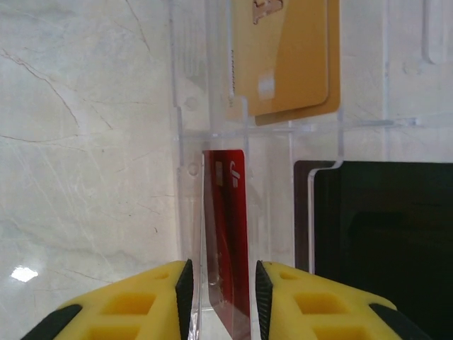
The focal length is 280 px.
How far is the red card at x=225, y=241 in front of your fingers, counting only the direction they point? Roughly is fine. 3 centimetres from the fingertips.
